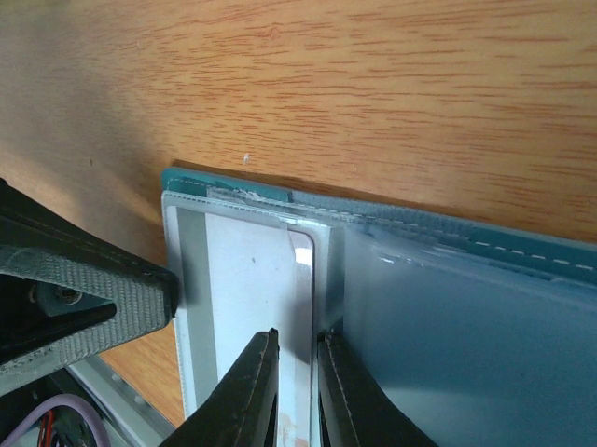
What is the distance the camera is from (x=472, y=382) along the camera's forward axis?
0.243ft

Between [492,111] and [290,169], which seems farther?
[290,169]

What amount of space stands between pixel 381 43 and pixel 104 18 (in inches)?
4.45

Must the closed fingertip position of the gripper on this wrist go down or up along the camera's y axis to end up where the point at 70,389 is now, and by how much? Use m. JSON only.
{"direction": "down", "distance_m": 0.089}

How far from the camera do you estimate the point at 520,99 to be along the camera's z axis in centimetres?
6.1

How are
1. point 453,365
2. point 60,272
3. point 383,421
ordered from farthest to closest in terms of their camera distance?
1. point 60,272
2. point 453,365
3. point 383,421

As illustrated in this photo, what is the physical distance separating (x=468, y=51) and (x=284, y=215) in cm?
5.4

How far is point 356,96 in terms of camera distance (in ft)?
0.259

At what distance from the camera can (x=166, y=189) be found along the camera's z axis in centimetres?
12.8

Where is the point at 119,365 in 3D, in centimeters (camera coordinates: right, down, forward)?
(-10.1, 8.3, 21.0)

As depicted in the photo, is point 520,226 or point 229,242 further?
point 229,242

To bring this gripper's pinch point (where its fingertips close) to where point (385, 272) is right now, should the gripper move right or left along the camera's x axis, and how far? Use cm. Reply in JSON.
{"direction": "right", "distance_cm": 1.9}

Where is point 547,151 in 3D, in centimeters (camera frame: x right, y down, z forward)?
(4.2, -1.2, 6.0)

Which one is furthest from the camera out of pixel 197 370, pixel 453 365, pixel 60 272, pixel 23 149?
pixel 23 149

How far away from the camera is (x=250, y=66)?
9.5 centimetres

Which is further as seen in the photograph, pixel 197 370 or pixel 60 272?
pixel 197 370

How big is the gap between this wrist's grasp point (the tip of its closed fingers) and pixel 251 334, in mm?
23

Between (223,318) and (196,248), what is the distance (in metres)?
0.025

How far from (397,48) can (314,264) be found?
51 millimetres

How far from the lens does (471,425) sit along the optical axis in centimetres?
7.6

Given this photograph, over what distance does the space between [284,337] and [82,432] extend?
0.788 feet

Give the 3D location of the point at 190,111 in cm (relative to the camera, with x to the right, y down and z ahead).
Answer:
(-3.3, -3.5, 11.5)

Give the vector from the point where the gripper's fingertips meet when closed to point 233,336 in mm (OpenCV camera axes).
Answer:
(-21, 4, 25)

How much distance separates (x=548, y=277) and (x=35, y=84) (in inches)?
9.15

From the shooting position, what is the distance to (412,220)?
0.077 meters

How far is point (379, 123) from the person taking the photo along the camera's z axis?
77 mm

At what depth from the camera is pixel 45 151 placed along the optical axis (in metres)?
0.203
